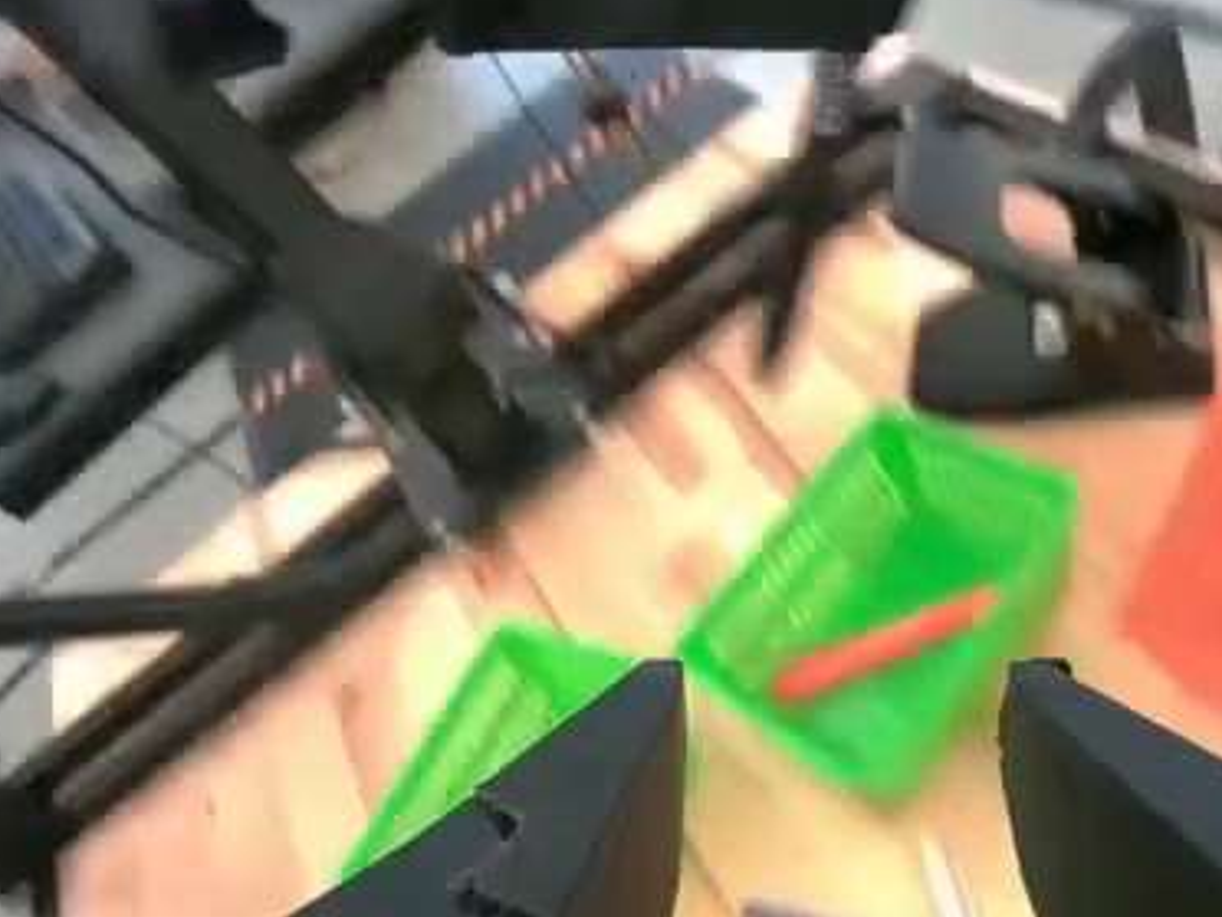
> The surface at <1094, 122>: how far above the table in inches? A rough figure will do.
1 inch.
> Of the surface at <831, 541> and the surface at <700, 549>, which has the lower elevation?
The surface at <700, 549>.
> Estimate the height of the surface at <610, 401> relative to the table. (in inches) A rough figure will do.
0 inches.
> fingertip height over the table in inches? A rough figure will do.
12 inches.
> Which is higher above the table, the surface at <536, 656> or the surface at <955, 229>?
The surface at <955, 229>.
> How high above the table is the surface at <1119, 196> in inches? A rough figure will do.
2 inches.
